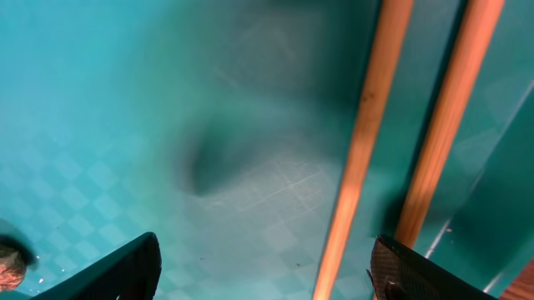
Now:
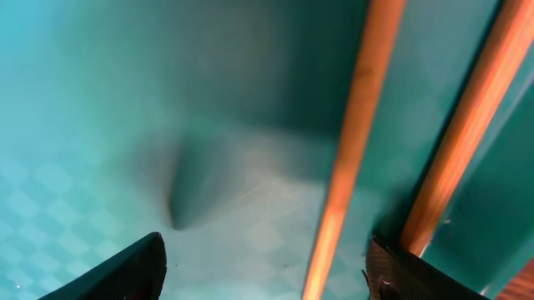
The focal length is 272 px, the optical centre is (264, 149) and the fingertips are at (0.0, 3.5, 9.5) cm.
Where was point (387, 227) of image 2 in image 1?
[388, 228]
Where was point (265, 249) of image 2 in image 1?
[280, 248]
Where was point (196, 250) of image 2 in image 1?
[218, 244]
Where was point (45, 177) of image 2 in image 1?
[94, 175]
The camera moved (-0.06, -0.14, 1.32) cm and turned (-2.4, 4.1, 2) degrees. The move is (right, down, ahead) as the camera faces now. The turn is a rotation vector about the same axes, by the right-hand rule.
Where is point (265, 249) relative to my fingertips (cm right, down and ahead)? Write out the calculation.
In image 1: (280, 248)
Lens distortion: small
Without the rotation = (280, 248) rotated by (2.4, -4.1, -2) degrees = (264, 235)
Disparity in y = 235 − 249 = -14 px
Pixels from centre = 235 − 149 = 86 px
Depth = (focal length × move down − pixels from centre × move ahead) / disparity = (272 × (-0.14) − 86 × 1.32) / (-14) = (-38.08 − 113.52) / (-14) = -151.6 / (-14) = 10.8 cm
Right of the camera = (x − centre x) × depth / focal length = (265 − 264) × 10.8 / 272 = 0.0 cm
Down from the camera = (y − centre y) × depth / focal length = (249 − 149) × 10.8 / 272 = 4.0 cm
From the fingertips = (right, down, depth) − fingertips = (0.0, 4.0, 10.8) − (0.0, 3.5, 9.5) = (0.0, 0.5, 1.3) cm
If I closed now, would that point be between the fingertips? maybe
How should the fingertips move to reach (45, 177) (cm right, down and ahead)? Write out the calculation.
In image 1: (94, 175)
Lens distortion: small
Without the rotation = (94, 175) rotated by (2.4, -4.1, -2) degrees = (67, 171)
Disparity in x = 67 − 45 = 22 px
Pixels from centre = 67 − 264 = -197 px
Depth = (focal length × move right − pixels from centre × move ahead) / disparity = (272 × (-0.06) − (-197) × 1.32) / 22 = (-16.32 − (-260.04)) / 22 = 243.72 / 22 = 11.1 cm
Right of the camera ≈ -9.1 cm
Down from the camera ≈ 1.2 cm
From the fingertips = (right, down, depth) − fingertips = (-9.1, 1.2, 11.1) − (0.0, 3.5, 9.5) = (-9.1, -2.3, 1.6) cm
If I closed now, would that point be between the fingertips? no
